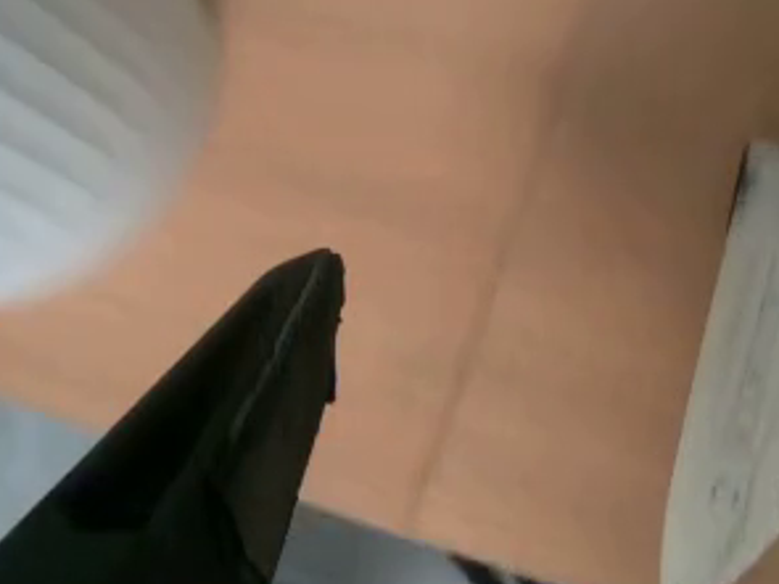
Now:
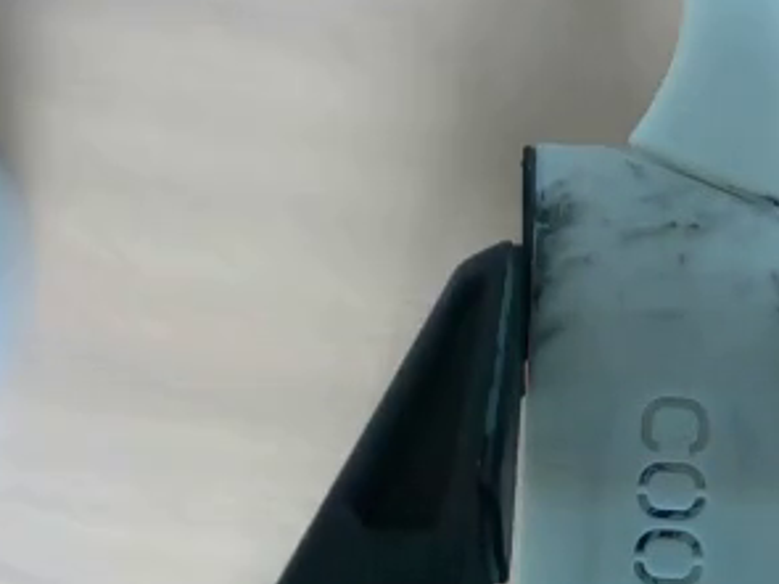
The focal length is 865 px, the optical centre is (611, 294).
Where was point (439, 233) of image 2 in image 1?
[561, 59]
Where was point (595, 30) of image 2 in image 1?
out of view
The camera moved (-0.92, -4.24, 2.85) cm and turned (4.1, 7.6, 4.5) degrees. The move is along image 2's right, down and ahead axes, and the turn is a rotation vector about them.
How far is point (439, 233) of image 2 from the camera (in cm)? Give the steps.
Same point in image 1: (561, 59)
Lens distortion: small
Without the rotation = (561, 59) rotated by (-4.1, -7.6, -4.5) degrees = (430, 130)
Parallax in y = 130 - 233 = -103 px
Pixels from centre = 130 - 294 = -164 px
Depth = (focal length × move down - pixels from centre × move ahead) / parallax = (865 × (-4.24) - (-164) × 2.85) / (-103) = (-3667.6 - (-467.4)) / (-103) = -3200.2 / (-103) = 31.1 cm
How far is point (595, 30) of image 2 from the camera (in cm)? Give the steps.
Same point in image 1: out of view, so can't triangulate
Depth ≈ 33.5 cm
